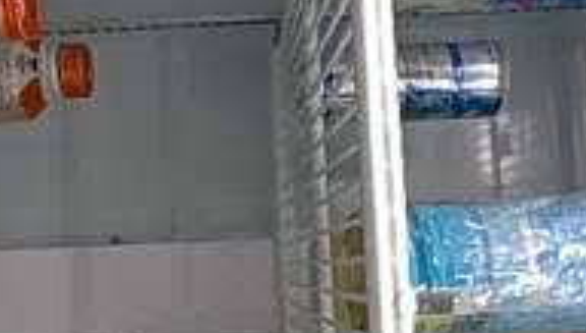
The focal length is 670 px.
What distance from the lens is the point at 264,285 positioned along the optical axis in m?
0.58

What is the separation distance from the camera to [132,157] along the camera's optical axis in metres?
0.59

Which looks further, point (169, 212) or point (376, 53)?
point (169, 212)

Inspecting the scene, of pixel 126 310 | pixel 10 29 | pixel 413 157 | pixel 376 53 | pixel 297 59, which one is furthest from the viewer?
pixel 413 157

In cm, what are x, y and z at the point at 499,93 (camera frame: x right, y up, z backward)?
(13.4, 4.7, -47.3)

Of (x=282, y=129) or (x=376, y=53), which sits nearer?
(x=376, y=53)

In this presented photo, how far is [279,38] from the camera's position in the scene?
1.935 feet

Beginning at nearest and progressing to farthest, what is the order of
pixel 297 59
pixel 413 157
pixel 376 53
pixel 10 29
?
pixel 376 53 < pixel 10 29 < pixel 297 59 < pixel 413 157

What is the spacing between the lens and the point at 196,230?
1.939 ft

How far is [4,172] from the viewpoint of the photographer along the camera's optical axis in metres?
0.58

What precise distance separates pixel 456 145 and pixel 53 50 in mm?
370

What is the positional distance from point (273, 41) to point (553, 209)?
34.9cm

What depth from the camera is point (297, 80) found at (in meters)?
0.49

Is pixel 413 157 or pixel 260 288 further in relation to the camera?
pixel 413 157

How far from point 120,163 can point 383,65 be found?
1.255 feet

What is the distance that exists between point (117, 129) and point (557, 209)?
39.4 cm

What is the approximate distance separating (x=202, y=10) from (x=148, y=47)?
70 mm

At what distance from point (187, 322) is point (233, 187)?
5.01 inches

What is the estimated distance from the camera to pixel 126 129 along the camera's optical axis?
0.59 m

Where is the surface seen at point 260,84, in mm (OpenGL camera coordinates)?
(-32, 74, -614)

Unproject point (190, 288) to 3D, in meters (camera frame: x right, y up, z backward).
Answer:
(-0.092, -0.108, -0.576)

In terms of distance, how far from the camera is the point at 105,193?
23.05 inches

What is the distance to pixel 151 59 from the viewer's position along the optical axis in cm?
60.5
